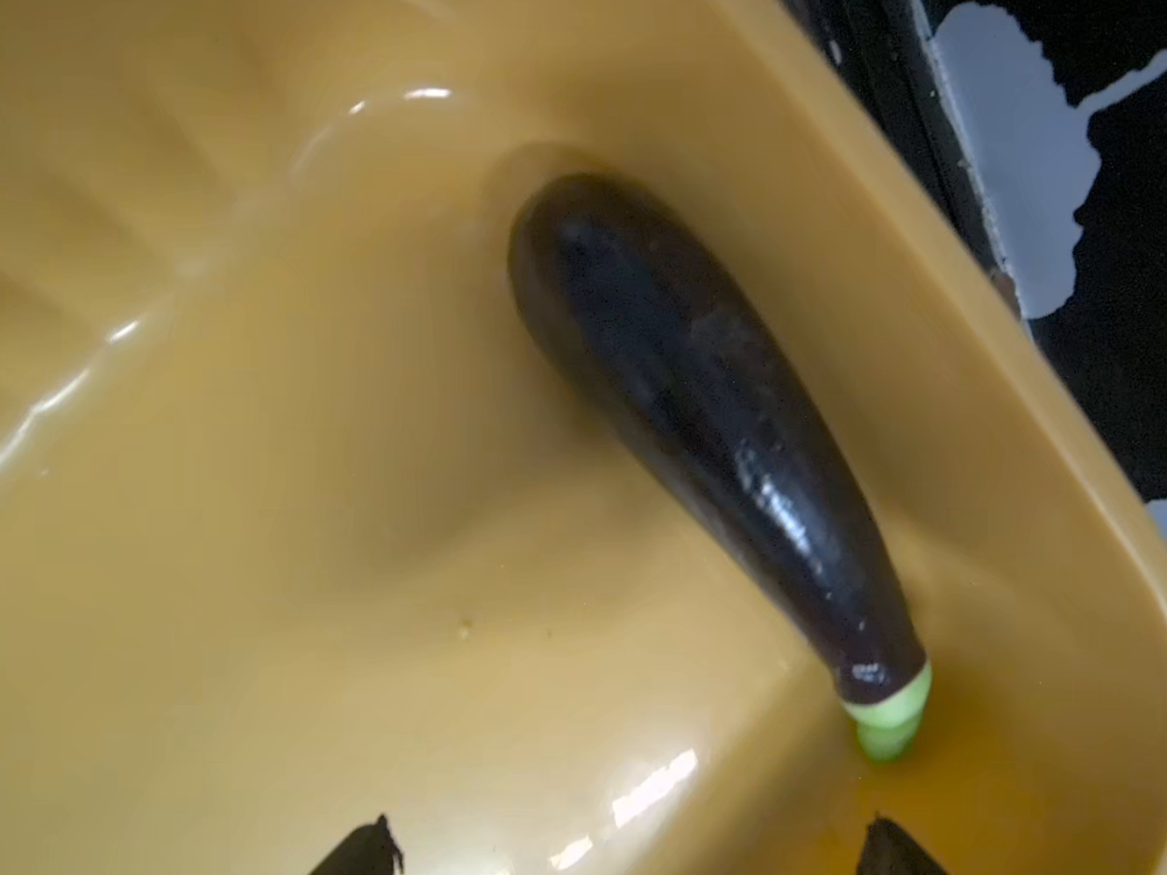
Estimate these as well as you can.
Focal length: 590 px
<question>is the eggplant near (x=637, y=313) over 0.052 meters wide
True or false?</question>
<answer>False.</answer>
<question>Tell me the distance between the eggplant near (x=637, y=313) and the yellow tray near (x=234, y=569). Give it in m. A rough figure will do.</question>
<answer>0.11 meters.</answer>
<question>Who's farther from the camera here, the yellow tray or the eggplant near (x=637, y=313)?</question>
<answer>The yellow tray.</answer>
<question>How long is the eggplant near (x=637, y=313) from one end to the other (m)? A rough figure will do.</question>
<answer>0.14 meters.</answer>
